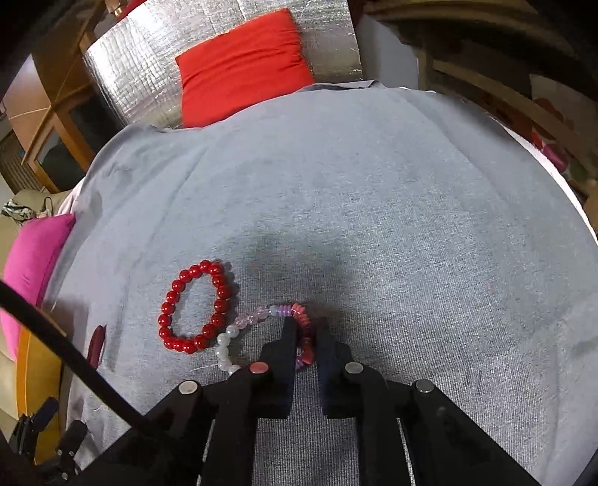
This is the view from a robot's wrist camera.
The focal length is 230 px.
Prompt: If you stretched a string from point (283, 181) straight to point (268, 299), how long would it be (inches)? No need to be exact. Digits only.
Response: 4

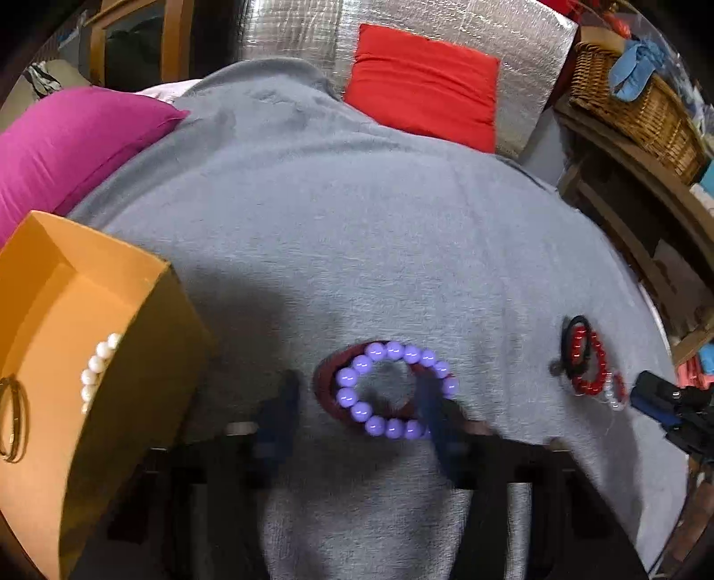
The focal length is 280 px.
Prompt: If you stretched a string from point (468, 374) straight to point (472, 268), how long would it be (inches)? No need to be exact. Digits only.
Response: 4

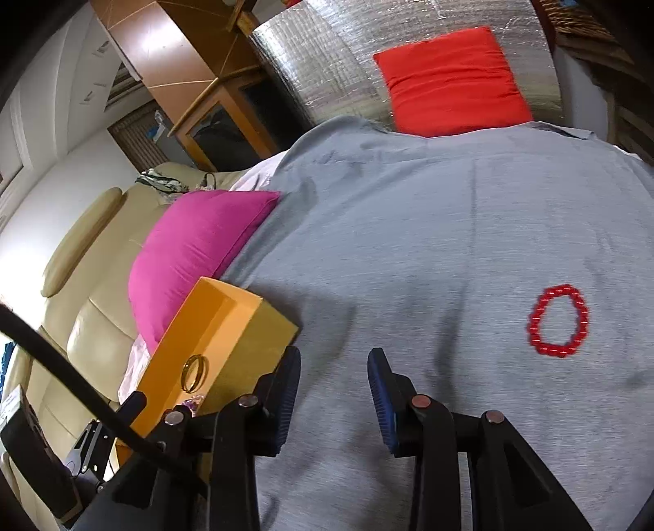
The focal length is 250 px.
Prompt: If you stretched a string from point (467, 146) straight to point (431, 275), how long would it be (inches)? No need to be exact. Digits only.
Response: 13

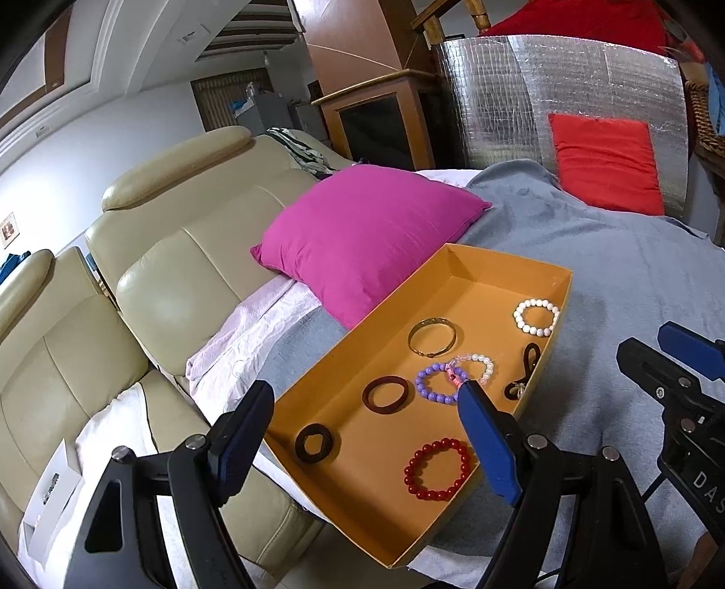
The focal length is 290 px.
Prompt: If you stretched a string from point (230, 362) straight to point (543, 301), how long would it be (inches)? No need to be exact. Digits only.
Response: 20

